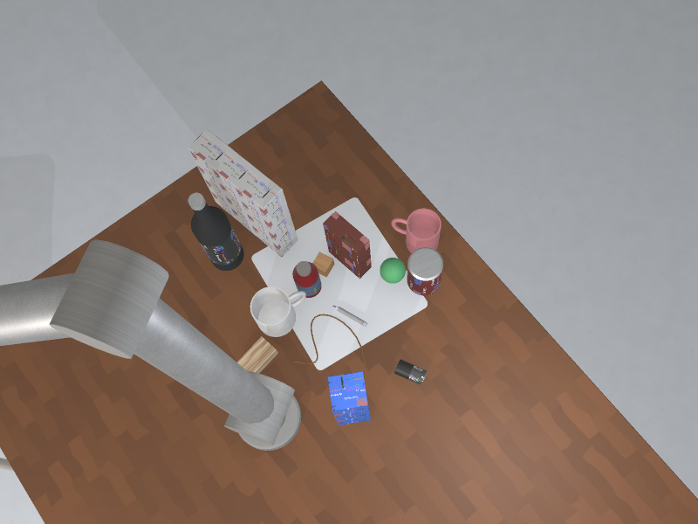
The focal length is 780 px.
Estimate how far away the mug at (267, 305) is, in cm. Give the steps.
Real span ≈ 10.2 cm
Opposite edges: (251, 299), (295, 317)
Apparent span = √((295 − 251)² + (317 − 299)²) = 48 px
Depth = focal length × real span / apparent span = 780 × 10.2 / 48 = 165.7 cm
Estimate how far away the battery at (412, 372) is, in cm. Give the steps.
Real span ≈ 6.1 cm
Opposite edges: (397, 366), (424, 378)
Apparent span = √((424 − 397)² + (378 − 366)²) = 30 px
Depth = focal length × real span / apparent span = 780 × 6.1 / 30 = 158.6 cm
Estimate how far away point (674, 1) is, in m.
2.921
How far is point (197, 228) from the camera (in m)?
1.559
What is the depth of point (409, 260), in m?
1.620
